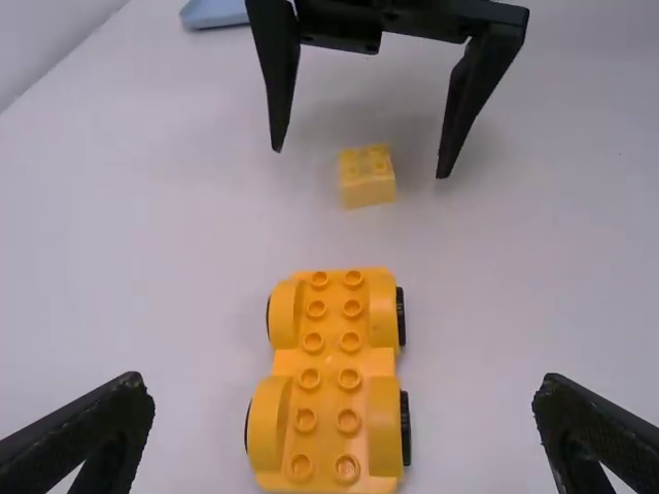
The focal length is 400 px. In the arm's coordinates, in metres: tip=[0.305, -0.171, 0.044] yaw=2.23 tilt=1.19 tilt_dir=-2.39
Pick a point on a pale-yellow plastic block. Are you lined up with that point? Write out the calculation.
Pale-yellow plastic block: pixel (367, 179)
Spot straight below the gripper: (376, 459)
Offset right in the picture ≈ 0.004 m
Offset up in the picture ≈ 0.149 m
Picture right, in the arm's axes = (cos(yaw), sin(yaw)) = (cos(2.23), sin(2.23)) = (-0.612, 0.790)
Picture up, in the arm's axes = (-sin(yaw), cos(yaw)) = (-0.790, -0.612)
Move = offset right × picture right + offset up × picture up = 0.004 × (-0.612, 0.790) + 0.149 × (-0.790, -0.612) = (-0.120, -0.088) m
New position = tip + move = (0.305, -0.171) + (-0.120, -0.088) = (0.185, -0.259) m
Distance to move = √((-0.120)² + (-0.088)²) = 0.149 m
Lined up (within 0.02 m)? 0.149 ≥ 0.02, so no
